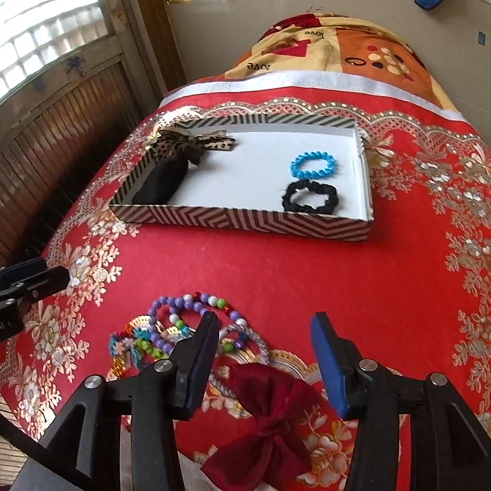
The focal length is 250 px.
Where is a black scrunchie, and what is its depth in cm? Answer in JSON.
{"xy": [314, 186], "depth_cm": 28.2}
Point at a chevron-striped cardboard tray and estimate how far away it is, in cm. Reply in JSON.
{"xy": [235, 188], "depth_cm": 31.1}
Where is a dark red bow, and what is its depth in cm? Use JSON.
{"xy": [273, 454], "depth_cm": 13.3}
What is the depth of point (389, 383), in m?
0.07
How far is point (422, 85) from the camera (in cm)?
36.0
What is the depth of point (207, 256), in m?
0.26
